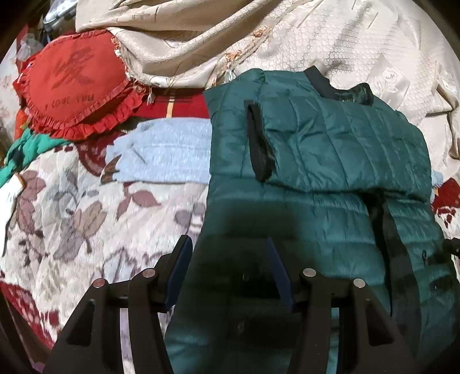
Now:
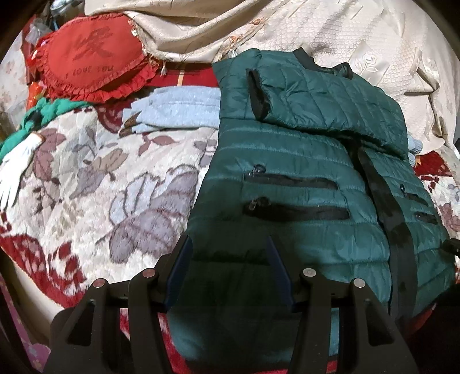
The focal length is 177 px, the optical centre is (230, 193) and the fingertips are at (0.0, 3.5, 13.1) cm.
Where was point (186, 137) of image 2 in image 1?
[170, 196]
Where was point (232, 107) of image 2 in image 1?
[225, 159]
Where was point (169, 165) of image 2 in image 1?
[146, 245]
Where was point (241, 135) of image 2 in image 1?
[236, 206]
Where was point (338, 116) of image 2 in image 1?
[364, 170]
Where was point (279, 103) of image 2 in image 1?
[287, 157]
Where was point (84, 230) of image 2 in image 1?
[68, 305]
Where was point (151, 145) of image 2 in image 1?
[131, 205]
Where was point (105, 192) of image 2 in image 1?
[82, 266]
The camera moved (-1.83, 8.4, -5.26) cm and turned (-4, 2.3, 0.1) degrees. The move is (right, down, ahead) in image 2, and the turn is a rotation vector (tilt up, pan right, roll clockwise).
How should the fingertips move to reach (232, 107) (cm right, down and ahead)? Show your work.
Match in image 1: (225, 159)
Lens distortion: too large to triangulate
Depth: about 26.9 cm
Right of the camera: about 0.4 cm
Down from the camera: about -14.2 cm
From the fingertips = (right, down, depth) - fingertips = (0.4, -14.2, 26.9) - (0.0, 3.5, 13.1) = (0.4, -17.7, 13.8) cm
Is that point where the fingertips would close? no
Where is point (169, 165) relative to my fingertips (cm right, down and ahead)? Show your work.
Match in image 1: (146, 245)
Lens distortion: too large to triangulate
Depth: about 22.6 cm
Right of the camera: about -8.1 cm
Down from the camera: about -3.7 cm
From the fingertips = (right, down, depth) - fingertips = (-8.1, -3.7, 22.6) - (0.0, 3.5, 13.1) = (-8.1, -7.2, 9.5) cm
Is that point where the fingertips would close? no
